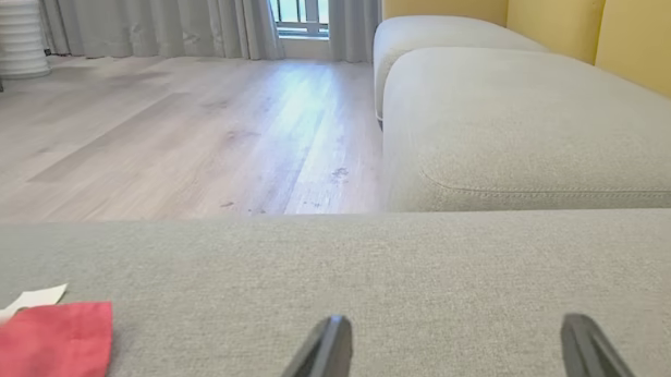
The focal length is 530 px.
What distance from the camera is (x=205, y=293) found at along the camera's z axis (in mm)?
311

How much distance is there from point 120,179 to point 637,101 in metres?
1.373

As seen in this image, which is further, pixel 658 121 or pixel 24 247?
pixel 658 121

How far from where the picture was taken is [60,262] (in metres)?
0.372

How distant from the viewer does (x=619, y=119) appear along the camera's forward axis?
74.4cm

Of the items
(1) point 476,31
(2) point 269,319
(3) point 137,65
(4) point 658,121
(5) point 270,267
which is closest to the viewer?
(2) point 269,319

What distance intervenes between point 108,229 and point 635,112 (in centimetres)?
74.4

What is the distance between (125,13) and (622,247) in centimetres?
388.4

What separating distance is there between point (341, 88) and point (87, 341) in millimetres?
2733

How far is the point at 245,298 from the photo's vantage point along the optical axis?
0.302 m

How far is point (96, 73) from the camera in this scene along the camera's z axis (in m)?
3.247

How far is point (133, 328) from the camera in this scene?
0.927ft

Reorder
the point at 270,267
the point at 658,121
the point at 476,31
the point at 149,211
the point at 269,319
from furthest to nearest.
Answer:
the point at 476,31 → the point at 149,211 → the point at 658,121 → the point at 270,267 → the point at 269,319

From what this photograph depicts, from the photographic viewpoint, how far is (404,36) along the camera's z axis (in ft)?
6.254

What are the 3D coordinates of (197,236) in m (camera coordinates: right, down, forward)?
(-0.094, 0.036, 0.400)

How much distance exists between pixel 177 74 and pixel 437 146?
2763 mm

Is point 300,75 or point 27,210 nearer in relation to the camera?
point 27,210

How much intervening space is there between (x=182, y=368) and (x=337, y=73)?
10.284ft

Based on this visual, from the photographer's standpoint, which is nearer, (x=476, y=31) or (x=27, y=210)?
(x=27, y=210)

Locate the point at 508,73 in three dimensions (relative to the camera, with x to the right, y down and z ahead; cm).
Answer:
(34.5, -23.2, 107.8)

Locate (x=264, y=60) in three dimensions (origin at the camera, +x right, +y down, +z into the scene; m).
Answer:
(-0.425, -0.795, 3.770)

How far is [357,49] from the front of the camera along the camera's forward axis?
146.87 inches

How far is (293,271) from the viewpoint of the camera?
329 millimetres
